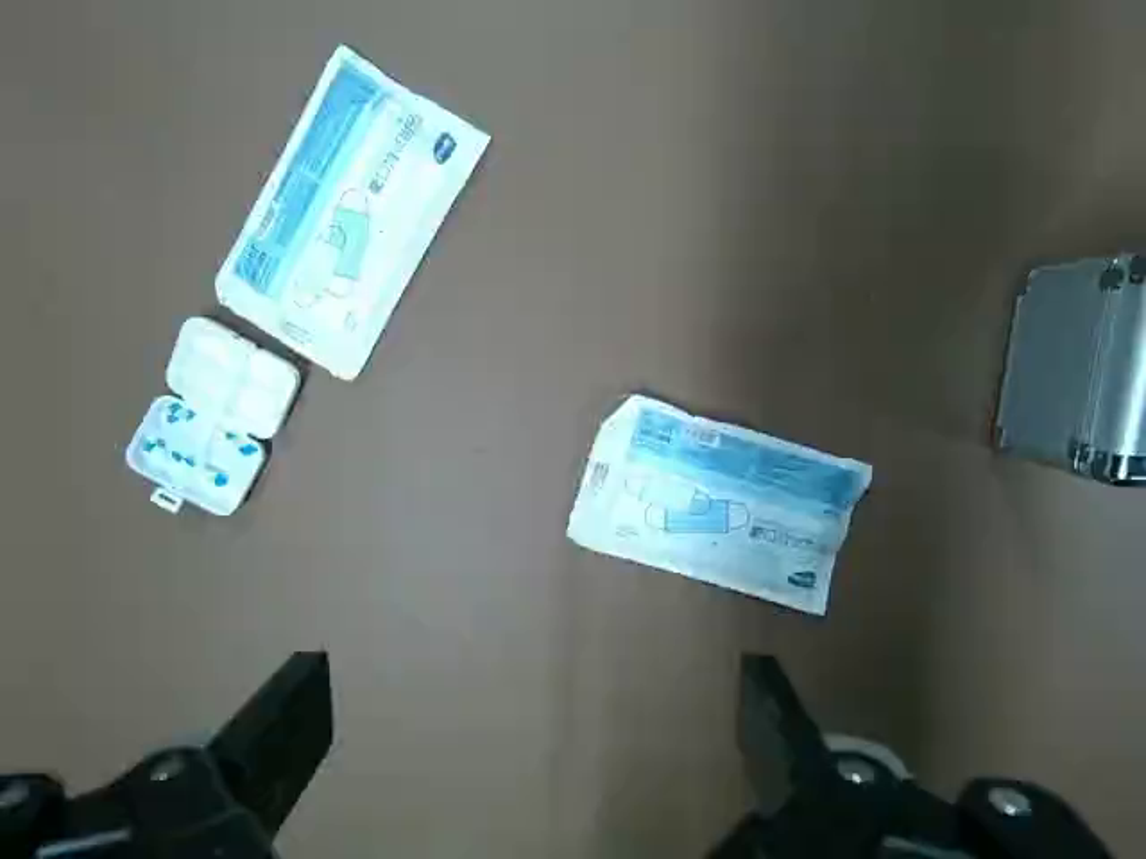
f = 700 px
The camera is 62 centimeters above the table.
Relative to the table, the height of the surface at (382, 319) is 0 centimeters.
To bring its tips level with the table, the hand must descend 47 centimeters.
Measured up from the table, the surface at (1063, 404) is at 9 centimeters.
